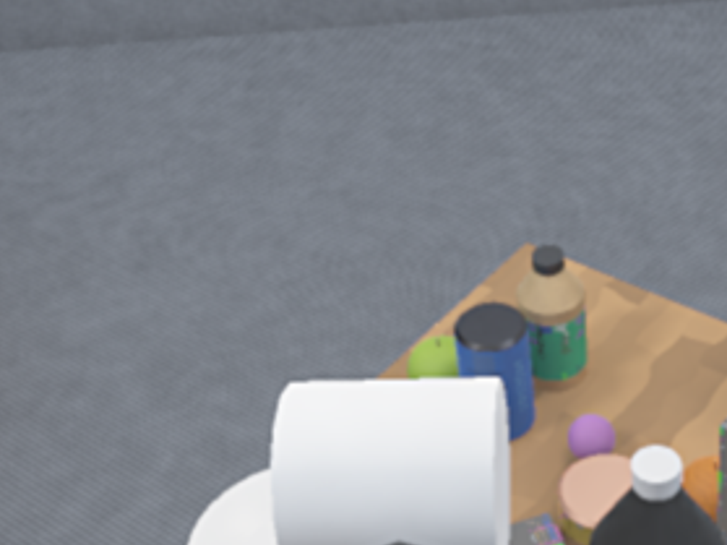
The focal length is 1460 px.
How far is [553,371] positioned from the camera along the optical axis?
53.67 inches

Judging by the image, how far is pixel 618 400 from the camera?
4.463 ft

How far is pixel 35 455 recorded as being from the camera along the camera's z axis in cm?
269.7

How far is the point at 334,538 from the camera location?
0.65 m

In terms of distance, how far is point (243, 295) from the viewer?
9.746ft

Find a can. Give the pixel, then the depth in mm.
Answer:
(498, 355), 1266 mm

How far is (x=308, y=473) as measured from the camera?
2.118ft

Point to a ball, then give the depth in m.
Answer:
[590, 436], 1.278 m
